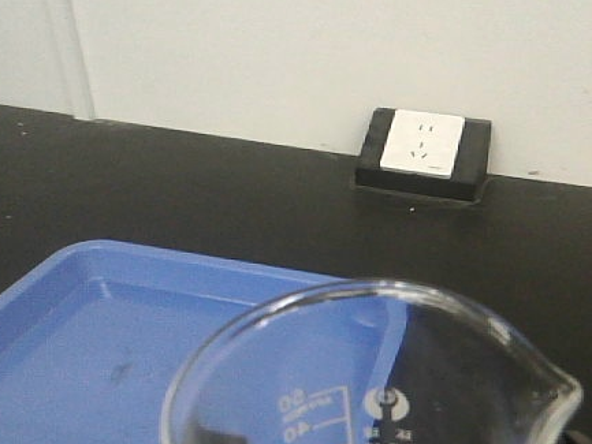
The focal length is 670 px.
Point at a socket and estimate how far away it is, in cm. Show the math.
Position in the image: (420, 153)
Edge pixels: (362, 145), (487, 161)
Size in pixels = √((487 - 362)² + (161 - 145)²) = 126 px
Physical size ≈ 15.0 cm
Depth = focal length · physical size / size in pixels = 670 · 15.0 / 126 = 79.8 cm
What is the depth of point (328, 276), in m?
0.603
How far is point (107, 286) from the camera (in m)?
0.612
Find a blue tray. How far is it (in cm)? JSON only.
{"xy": [52, 380], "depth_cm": 50.8}
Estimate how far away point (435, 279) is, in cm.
64.0
